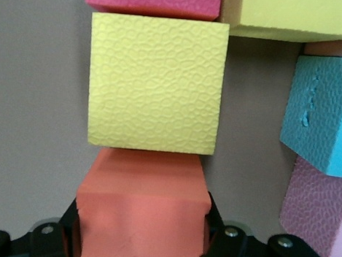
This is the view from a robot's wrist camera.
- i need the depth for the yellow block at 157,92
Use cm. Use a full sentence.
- From the lens, the yellow block at 157,92 is about 12.6 cm away.
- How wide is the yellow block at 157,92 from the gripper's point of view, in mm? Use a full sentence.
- The yellow block at 157,92 is roughly 59 mm across.
